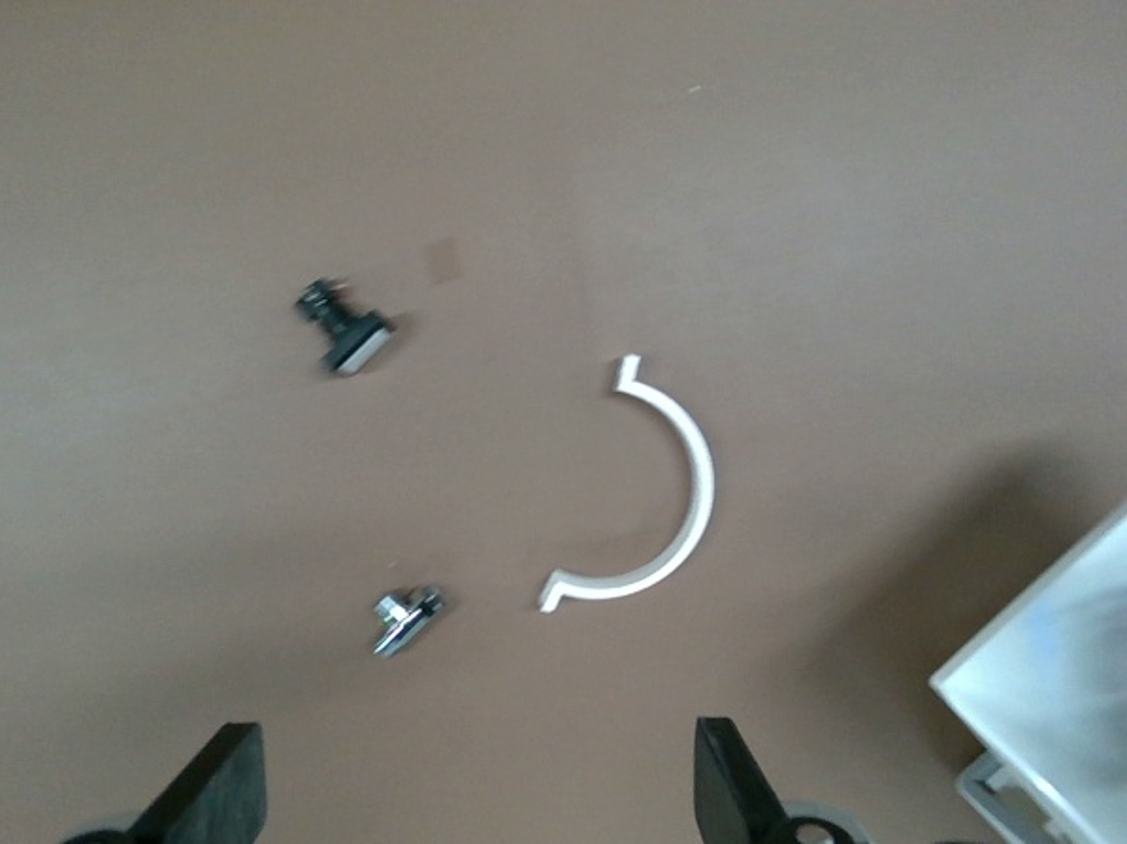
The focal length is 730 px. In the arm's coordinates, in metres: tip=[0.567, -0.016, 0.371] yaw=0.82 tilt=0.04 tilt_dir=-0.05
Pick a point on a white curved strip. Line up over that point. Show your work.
White curved strip: pixel (564, 583)
Going straight down, the gripper lands at: (502, 482)
Error right in the image ≈ 0.044 m
Error up in the image ≈ -0.074 m
Image right, in the arm's axes = (cos(yaw), sin(yaw)) = (cos(0.82), sin(0.82)) = (0.682, 0.731)
Image up, in the arm's axes = (-sin(yaw), cos(yaw)) = (-0.731, 0.682)
Move = error right * image right + error up * image up = 0.044 * (0.682, 0.731) + (-0.074) * (-0.731, 0.682) = (0.084, -0.018) m
Target = tip + move = (0.567, -0.016) + (0.084, -0.018) = (0.651, -0.034) m
Distance to move = sqrt(0.084^2 + (-0.018)^2) = 0.086 m
Lined up before moving (within 0.02 m)? 0.086 >= 0.02, so no
